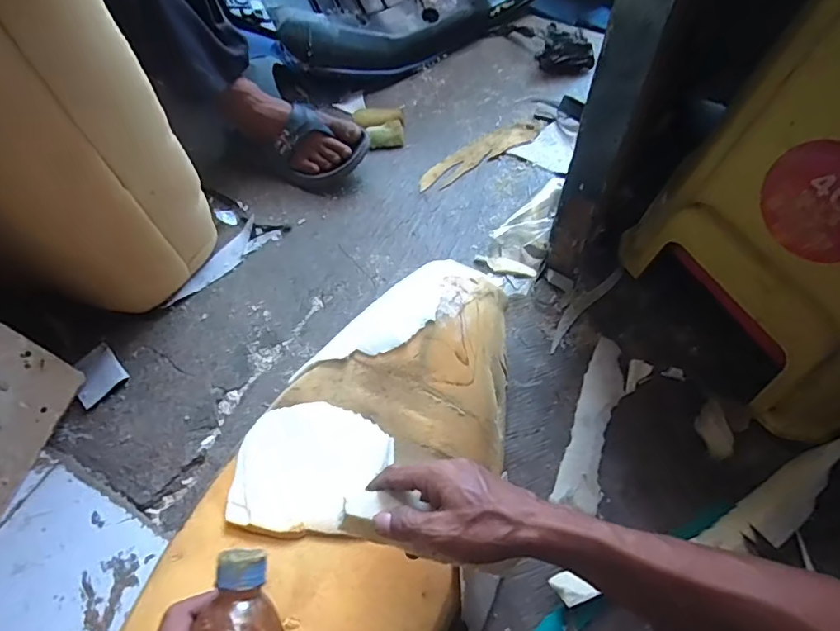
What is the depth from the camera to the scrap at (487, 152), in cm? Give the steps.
Edge pixels: (418, 187), (538, 122)
Actual size parallel to the image plane ~ 24.5 cm
Size in the image = sqrt((538 - 418)**2 + (187 - 122)**2) = 136 px
Focal length ~ 510 px
Distance from the camera = focal length * actual size / size in the image = 510 * 24.5 / 136 = 91.9 cm
